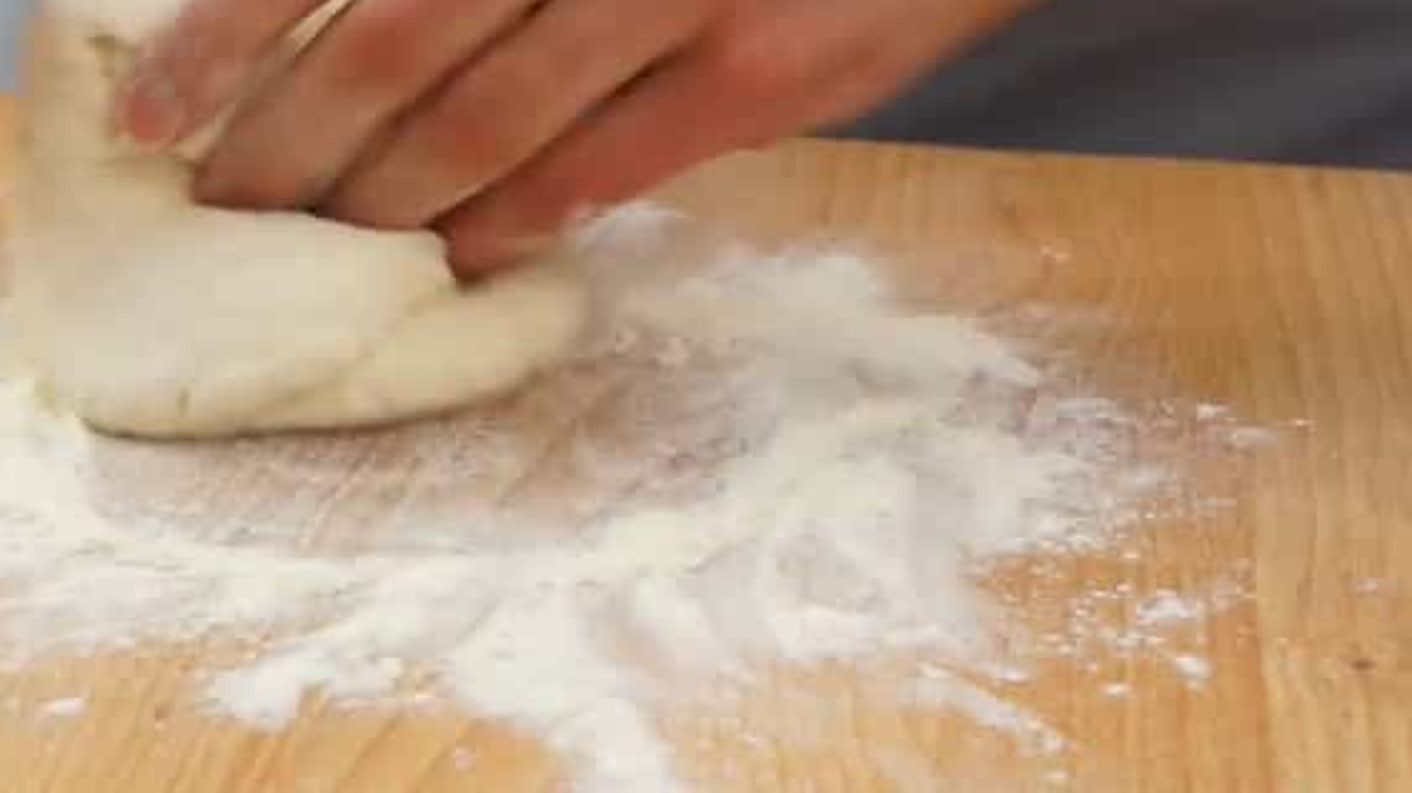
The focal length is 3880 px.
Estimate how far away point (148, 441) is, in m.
0.748
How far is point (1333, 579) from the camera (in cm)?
68.7
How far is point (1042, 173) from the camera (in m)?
0.861
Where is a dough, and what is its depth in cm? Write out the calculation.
Location: (229, 276)
Opposite edges: (18, 146), (494, 396)
Size in pixels = √((494 − 18)² + (396 − 146)²) = 538 px
True size ≈ 10.5 cm
Distance = focal length × true size ÷ size in pixels = 3880 × 10.5 ÷ 538 = 75.7 cm
